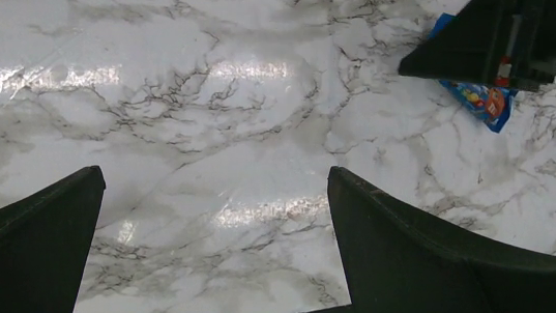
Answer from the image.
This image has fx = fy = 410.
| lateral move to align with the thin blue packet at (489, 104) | Right: 26.7 cm. |
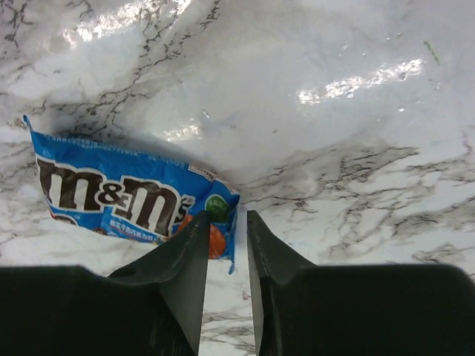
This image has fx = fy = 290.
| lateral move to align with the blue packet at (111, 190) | Left: 5.9 cm. |
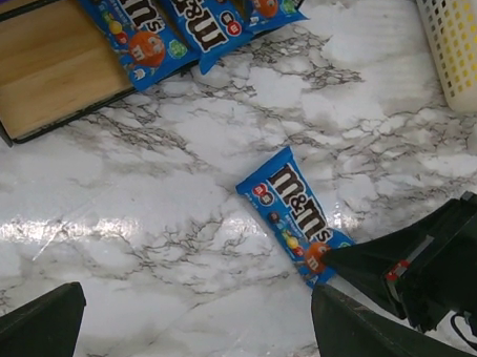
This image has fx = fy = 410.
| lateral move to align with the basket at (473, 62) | Right: 25.5 cm. |
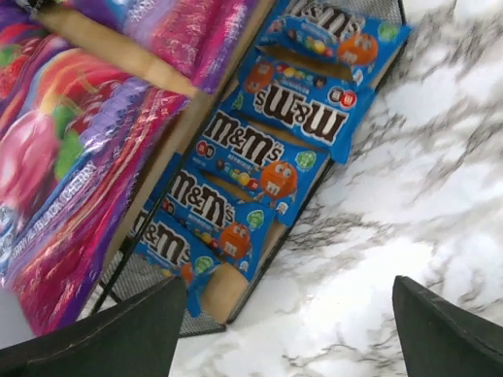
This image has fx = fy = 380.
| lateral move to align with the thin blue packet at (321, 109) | Right: 2.1 cm. |
